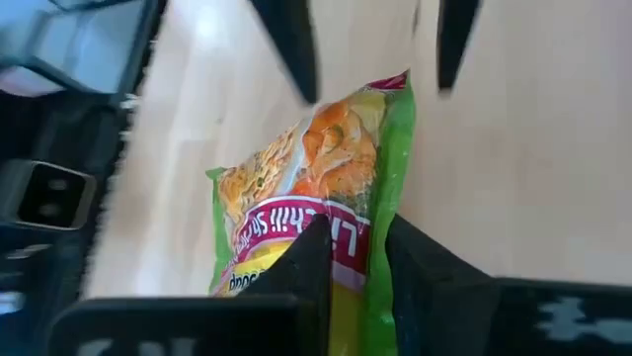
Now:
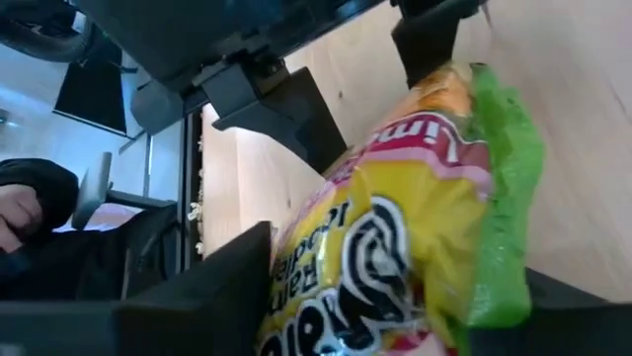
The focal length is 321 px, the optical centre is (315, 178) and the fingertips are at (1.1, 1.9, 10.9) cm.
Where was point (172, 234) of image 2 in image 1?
[101, 116]
